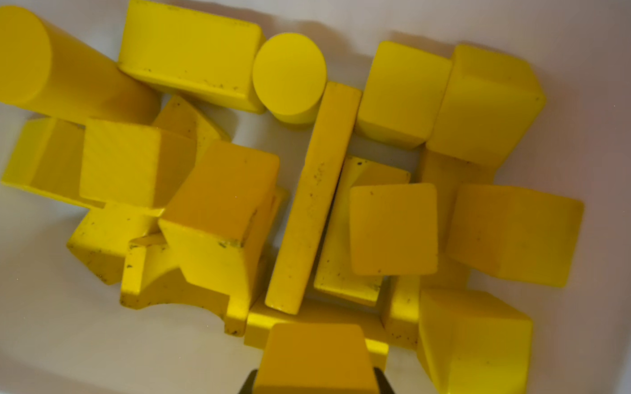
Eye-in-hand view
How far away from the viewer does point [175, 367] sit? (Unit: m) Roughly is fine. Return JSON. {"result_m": 0.12}
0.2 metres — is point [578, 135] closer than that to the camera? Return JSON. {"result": true}
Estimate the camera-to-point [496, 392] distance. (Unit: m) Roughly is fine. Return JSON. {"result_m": 0.10}
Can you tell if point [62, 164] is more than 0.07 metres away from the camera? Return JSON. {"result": true}
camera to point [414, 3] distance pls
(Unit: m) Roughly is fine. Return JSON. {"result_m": 0.11}
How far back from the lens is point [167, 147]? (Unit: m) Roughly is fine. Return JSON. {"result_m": 0.12}
